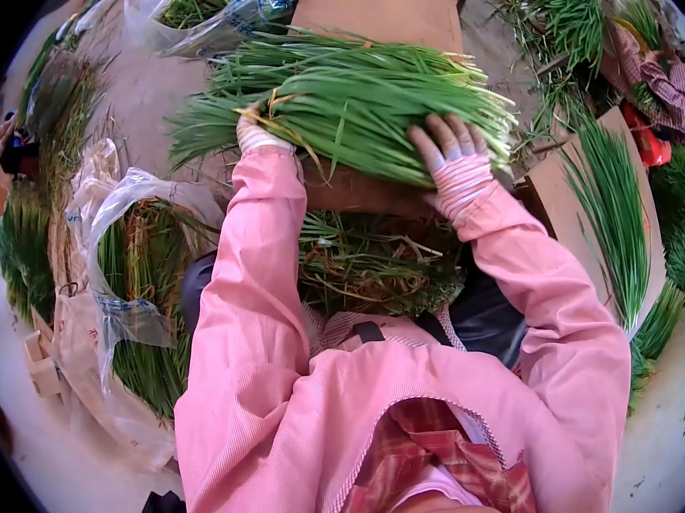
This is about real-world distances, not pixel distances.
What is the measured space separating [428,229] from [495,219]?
27.6 cm

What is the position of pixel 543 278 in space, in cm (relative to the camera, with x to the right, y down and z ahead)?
(22.3, 2.5, 23.0)

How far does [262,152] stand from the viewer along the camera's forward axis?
0.993 ft

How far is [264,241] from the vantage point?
27.9 cm

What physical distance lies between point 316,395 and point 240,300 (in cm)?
13.9

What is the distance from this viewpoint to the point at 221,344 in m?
0.226

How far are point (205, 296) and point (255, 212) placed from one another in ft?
0.370

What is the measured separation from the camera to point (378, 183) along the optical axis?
0.388 metres

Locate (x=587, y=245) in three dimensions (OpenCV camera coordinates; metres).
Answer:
(0.464, -0.023, 0.338)

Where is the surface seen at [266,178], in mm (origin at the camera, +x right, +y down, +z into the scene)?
(-92, -93, 299)

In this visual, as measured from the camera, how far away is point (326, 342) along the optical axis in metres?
0.432

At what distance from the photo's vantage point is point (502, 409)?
0.167 m

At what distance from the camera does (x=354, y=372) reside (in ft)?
0.772

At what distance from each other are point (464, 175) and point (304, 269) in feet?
1.367

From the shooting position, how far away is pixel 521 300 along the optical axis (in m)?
0.284

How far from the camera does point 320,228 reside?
0.598m

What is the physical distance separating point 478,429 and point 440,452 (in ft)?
0.106
